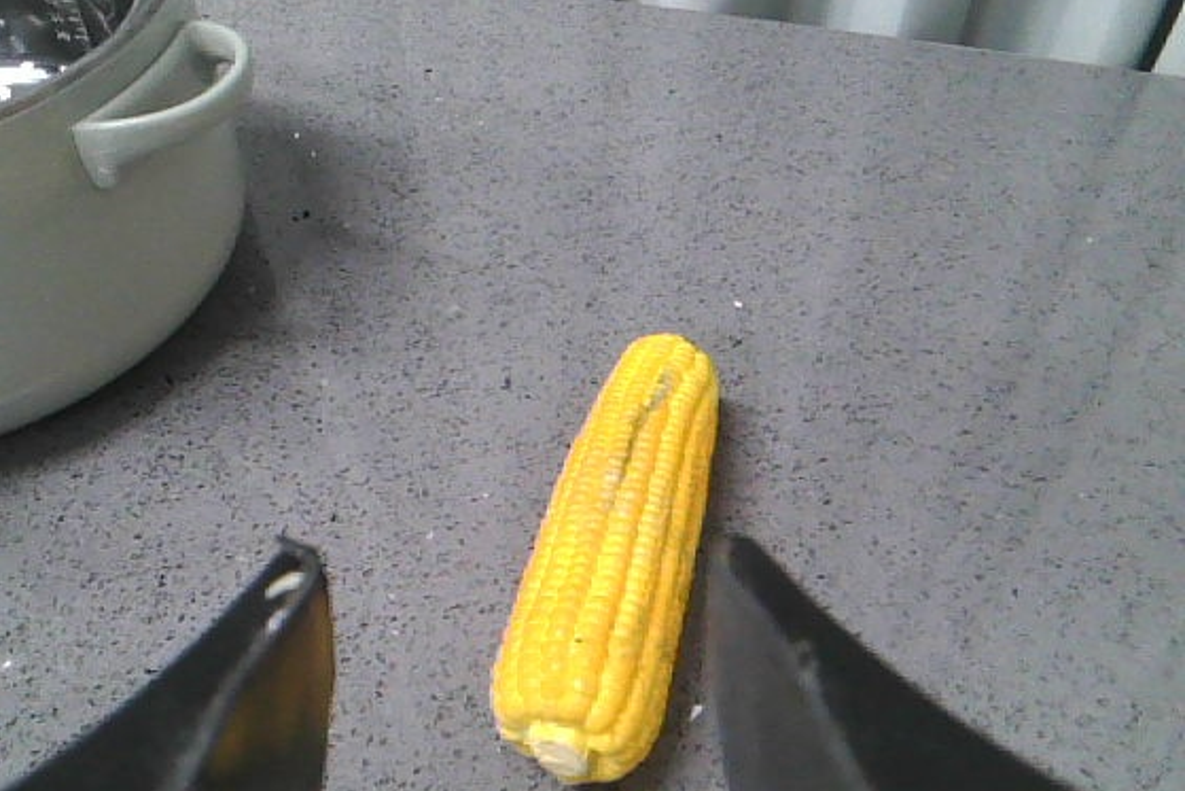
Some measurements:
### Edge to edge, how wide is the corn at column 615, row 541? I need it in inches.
approximately 1.9 in

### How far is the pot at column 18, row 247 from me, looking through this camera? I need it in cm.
approximately 33.3 cm

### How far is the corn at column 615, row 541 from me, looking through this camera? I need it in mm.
approximately 298 mm

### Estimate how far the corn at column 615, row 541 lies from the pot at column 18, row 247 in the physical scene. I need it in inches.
approximately 8.3 in

